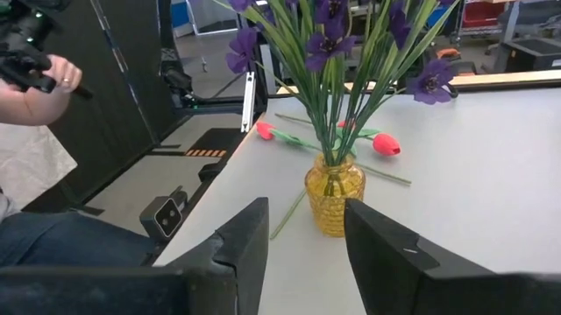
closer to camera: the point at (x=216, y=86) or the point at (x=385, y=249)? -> the point at (x=385, y=249)
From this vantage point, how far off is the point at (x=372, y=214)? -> 87 millimetres
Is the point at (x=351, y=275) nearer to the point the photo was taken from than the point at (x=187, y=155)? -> yes
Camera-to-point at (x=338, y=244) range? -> 345 millimetres
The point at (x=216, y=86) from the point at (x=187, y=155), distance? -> 1608 millimetres
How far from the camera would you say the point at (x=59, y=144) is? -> 1823 millimetres
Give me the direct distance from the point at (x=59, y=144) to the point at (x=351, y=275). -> 2162 millimetres
